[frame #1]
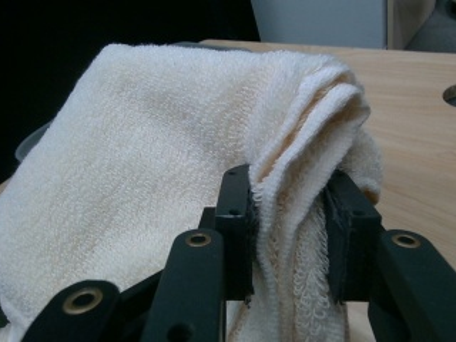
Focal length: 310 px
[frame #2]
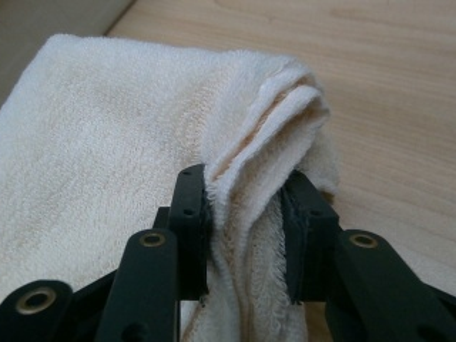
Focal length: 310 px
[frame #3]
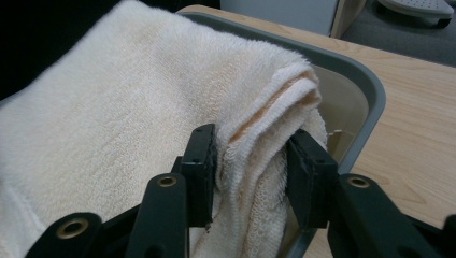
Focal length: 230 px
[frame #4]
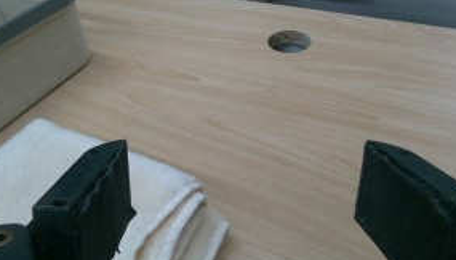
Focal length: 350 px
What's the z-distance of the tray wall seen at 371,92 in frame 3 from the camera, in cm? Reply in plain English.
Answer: The tray wall seen at 371,92 in frame 3 lies at roughly 13.3 centimetres from the camera.
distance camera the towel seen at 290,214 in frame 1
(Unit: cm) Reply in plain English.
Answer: The towel seen at 290,214 in frame 1 has a depth from the camera of 8.0 centimetres.
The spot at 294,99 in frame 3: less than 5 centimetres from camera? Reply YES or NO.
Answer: NO
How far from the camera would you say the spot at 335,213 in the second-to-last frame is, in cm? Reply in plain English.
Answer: The camera sees the spot at 335,213 in the second-to-last frame at a depth of 6.9 centimetres.
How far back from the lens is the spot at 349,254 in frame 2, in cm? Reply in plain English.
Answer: The spot at 349,254 in frame 2 has a depth from the camera of 6.5 centimetres.
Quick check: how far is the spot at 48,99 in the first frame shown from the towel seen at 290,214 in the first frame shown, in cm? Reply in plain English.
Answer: The Euclidean distance from the spot at 48,99 in the first frame shown to the towel seen at 290,214 in the first frame shown measures 115.1 centimetres.
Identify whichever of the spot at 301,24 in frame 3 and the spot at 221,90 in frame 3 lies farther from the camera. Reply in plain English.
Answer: Comparing the spot at 221,90 in frame 3 and the spot at 301,24 in frame 3, the more distant object is the spot at 301,24 in frame 3.
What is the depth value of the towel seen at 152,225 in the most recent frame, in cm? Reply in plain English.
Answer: From the lens, the towel seen at 152,225 in the most recent frame is about 18.7 centimetres away.
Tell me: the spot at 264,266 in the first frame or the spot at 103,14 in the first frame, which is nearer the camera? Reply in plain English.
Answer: When the spot at 264,266 in the first frame and the spot at 103,14 in the first frame are compared by distance to the camera, the closer is the spot at 264,266 in the first frame.
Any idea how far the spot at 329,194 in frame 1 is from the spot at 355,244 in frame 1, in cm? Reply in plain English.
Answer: As the crow flies, the spot at 329,194 in frame 1 to the spot at 355,244 in frame 1 is 1.6 centimetres.
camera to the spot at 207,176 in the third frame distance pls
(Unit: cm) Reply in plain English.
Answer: The spot at 207,176 in the third frame appears at a camera distance of 7.7 centimetres.
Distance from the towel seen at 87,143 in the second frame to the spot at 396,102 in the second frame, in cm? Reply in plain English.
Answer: The distance from the spot at 396,102 in the second frame to the towel seen at 87,143 in the second frame is 13.2 centimetres.
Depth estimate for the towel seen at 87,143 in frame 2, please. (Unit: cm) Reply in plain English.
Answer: The distance from the camera to the towel seen at 87,143 in frame 2 is 9.8 centimetres.
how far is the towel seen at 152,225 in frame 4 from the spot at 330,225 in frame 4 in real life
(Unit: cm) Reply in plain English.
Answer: As the crow flies, the spot at 330,225 in frame 4 to the towel seen at 152,225 in frame 4 is 12.1 centimetres.
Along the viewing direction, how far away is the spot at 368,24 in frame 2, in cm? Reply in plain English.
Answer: The depth of the spot at 368,24 in frame 2 is 17.0 centimetres.
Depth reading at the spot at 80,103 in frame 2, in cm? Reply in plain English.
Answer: The spot at 80,103 in frame 2 appears at a camera distance of 10.4 centimetres.
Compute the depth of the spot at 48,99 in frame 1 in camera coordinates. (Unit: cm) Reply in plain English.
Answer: The image puts the spot at 48,99 in frame 1 at a depth of 104.1 centimetres.
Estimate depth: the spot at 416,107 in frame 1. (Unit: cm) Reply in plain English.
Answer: The z-distance from the camera to the spot at 416,107 in frame 1 is 33.0 centimetres.
